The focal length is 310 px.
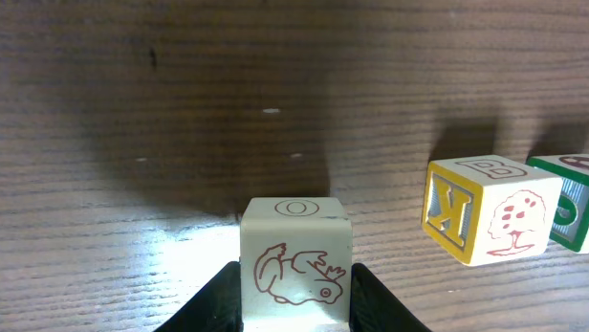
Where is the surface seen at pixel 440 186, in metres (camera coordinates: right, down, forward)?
(0.054, 0.008, 0.115)

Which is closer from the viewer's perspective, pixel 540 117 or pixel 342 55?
pixel 342 55

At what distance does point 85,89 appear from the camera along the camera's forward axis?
90mm

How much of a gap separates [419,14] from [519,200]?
0.069m

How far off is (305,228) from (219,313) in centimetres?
2.9

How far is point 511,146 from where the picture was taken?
0.420 ft

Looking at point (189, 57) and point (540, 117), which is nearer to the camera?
point (189, 57)

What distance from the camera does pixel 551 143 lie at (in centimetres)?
13.2

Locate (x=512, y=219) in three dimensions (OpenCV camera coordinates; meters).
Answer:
(0.071, 0.017, 0.100)

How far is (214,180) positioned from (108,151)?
0.033m

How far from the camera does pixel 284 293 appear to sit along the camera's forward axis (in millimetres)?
83

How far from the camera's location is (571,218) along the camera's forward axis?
0.114 metres

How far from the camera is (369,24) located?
0.332 ft

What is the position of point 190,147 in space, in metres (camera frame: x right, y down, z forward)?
(-0.034, -0.006, 0.101)

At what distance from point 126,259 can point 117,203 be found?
0.021 m

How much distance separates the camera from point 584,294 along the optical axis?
6.65 inches

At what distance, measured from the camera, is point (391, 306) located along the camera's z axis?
0.215 feet

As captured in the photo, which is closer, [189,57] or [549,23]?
[189,57]

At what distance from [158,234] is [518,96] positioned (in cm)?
14.6

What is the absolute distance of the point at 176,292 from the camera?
0.115 m

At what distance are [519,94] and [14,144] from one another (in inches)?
6.88
